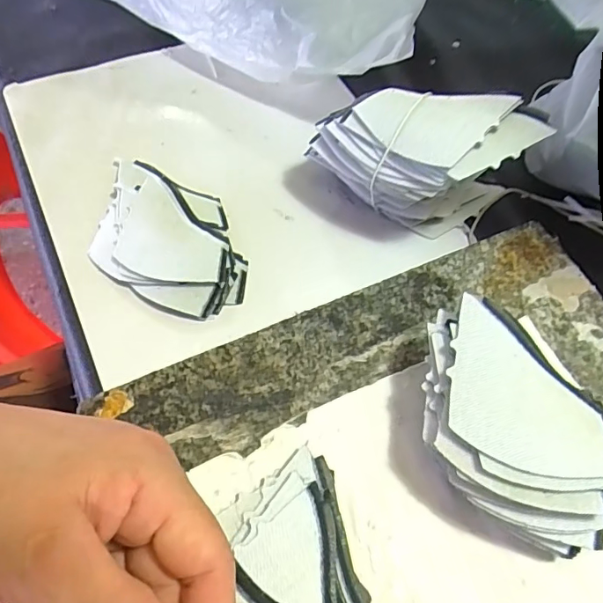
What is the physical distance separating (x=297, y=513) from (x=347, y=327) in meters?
0.10

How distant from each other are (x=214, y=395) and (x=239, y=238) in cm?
12.5

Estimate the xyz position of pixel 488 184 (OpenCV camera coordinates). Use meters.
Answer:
(0.136, -0.085, 0.364)

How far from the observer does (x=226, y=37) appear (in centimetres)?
38.8

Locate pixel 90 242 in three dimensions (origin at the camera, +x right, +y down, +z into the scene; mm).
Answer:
(-144, -40, 341)

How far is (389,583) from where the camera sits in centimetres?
22.8

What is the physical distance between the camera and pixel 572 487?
20.1 centimetres

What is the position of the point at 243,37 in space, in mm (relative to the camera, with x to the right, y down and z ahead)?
(-44, -200, 378)

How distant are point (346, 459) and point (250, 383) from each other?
6.4 centimetres

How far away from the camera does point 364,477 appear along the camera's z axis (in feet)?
0.81

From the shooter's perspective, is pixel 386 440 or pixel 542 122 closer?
pixel 386 440

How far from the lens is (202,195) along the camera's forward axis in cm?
35.8

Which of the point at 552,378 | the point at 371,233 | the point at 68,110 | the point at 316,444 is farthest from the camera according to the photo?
the point at 68,110

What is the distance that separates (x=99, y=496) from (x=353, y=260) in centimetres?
23.1

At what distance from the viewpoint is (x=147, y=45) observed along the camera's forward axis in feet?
1.46

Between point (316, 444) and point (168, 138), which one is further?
point (168, 138)

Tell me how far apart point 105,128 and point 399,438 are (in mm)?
321

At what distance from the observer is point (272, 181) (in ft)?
1.22

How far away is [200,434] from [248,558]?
6.6cm

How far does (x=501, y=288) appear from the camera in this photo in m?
0.30

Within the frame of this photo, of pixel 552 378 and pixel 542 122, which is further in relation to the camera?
pixel 542 122

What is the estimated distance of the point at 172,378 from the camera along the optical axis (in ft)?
0.89

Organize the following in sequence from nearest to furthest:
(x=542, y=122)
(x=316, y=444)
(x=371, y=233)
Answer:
(x=316, y=444) → (x=542, y=122) → (x=371, y=233)
